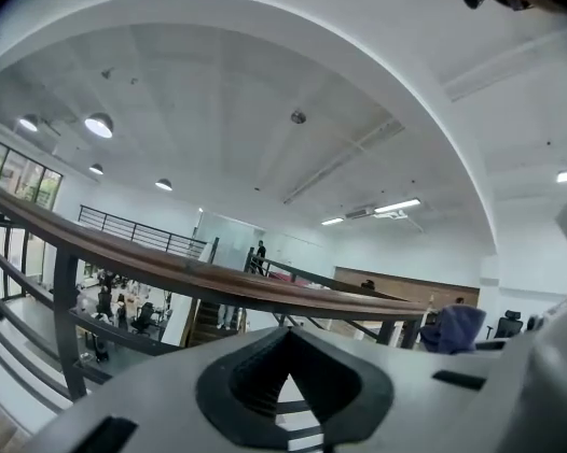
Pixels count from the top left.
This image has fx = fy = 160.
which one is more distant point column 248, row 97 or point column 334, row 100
It would be point column 248, row 97.
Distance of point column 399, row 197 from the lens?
3.78m.
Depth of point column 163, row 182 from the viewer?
It's roughly 4.26m from the lens.
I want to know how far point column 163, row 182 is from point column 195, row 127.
About 1.93m apart.
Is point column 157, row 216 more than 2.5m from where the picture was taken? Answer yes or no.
yes
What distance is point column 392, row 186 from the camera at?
Around 3.52m.
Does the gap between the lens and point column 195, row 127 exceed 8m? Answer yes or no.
no
